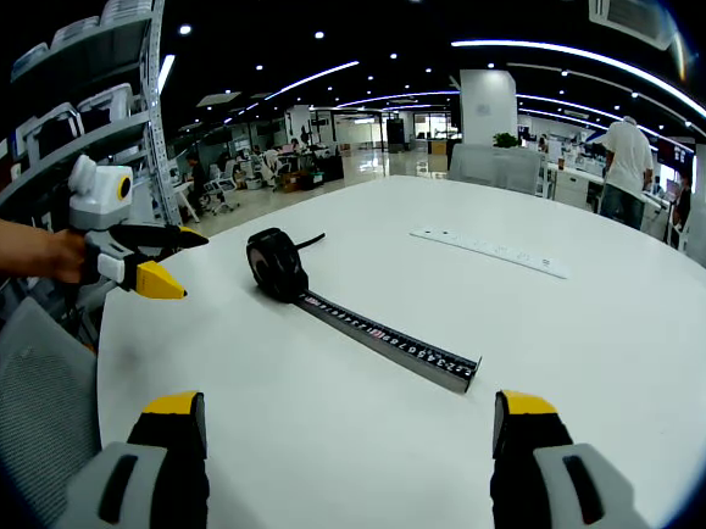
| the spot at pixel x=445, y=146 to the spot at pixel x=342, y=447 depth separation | 5066 mm |
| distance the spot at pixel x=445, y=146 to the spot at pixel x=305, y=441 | 6187 mm |
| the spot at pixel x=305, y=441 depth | 157 mm |
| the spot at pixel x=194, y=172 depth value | 4364 mm |
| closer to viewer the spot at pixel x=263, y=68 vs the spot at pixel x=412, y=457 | the spot at pixel x=412, y=457 |
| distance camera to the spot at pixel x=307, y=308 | 296 mm |
